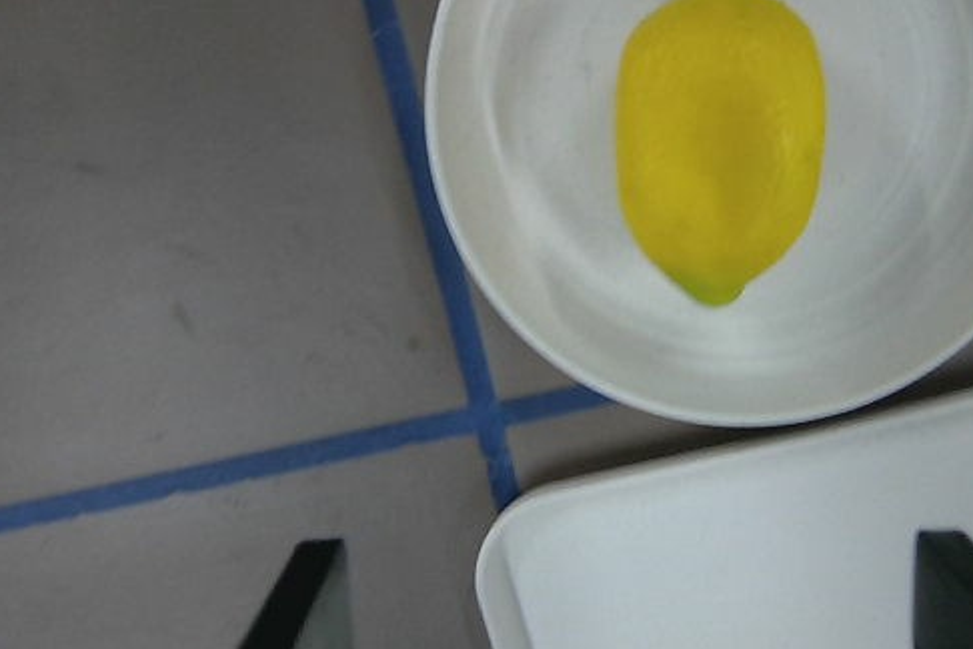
**Question:** Which way, right or left, is the correct direction to pan the camera to centre the lemon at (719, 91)?
**Answer:** Right.

**Question:** Should the camera pan right to bring the lemon to the centre of the shot?
**Answer:** Yes.

